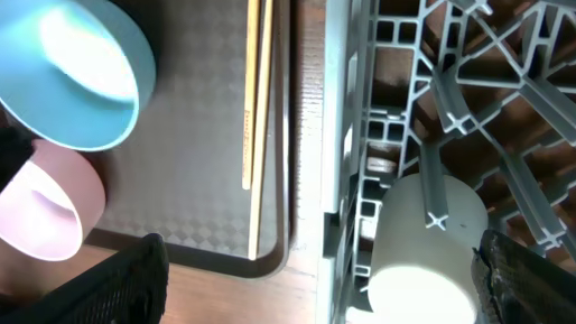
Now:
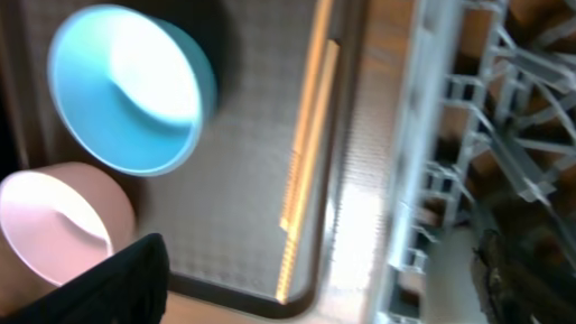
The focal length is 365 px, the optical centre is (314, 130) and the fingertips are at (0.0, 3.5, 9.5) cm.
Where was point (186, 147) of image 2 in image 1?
[133, 120]
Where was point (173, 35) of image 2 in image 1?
[91, 8]
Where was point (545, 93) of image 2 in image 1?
[483, 27]
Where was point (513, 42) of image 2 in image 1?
out of view
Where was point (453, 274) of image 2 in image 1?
[400, 219]
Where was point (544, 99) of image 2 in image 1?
[483, 33]
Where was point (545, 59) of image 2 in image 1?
out of view
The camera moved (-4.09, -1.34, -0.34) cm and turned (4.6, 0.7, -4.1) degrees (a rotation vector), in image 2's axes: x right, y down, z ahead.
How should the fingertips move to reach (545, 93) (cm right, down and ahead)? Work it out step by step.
Same point in image 1: (483, 27)
Lens distortion: small
Corrected for the turn = (483, 27) rotated by (-4.6, -0.7, 4.1) degrees = (480, 70)
Shift in x = 480 − 545 = -65 px
Pixels from centre = 480 − 314 = 166 px
Depth = (focal length × move right − pixels from centre × move ahead) / shift = (365 × (-4.09) − 166 × (-0.34)) / (-65) = (-1492.85 − (-56.44)) / (-65) = -1436.41 / (-65) = 22.1 cm
Right of the camera = (x − centre x) × depth / focal length = (545 − 314) × 22.1 / 365 = 14.0 cm
Down from the camera = (y − centre y) × depth / focal length = (93 − 130) × 22.1 / 365 = -2.2 cm
From the fingertips = (right, down, depth) − fingertips = (14.0, -2.2, 22.1) − (0.0, 3.5, 9.5) = (14.0, -5.7, 12.6) cm
Between the fingers? no
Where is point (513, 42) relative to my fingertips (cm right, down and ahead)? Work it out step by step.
Same point in image 1: out of view, so can't triangulate
Depth by eye ≈ 21.5 cm
Right of the camera = (x − centre x) × depth / focal length = (513 − 314) × 21.5 / 365 = 11.7 cm
Down from the camera = (y − centre y) × depth / focal length = (42 − 130) × 21.5 / 365 = -5.2 cm
From the fingertips = (right, down, depth) − fingertips = (11.7, -5.2, 21.5) − (0.0, 3.5, 9.5) = (11.7, -8.7, 12.0) cm
Between the fingers? no
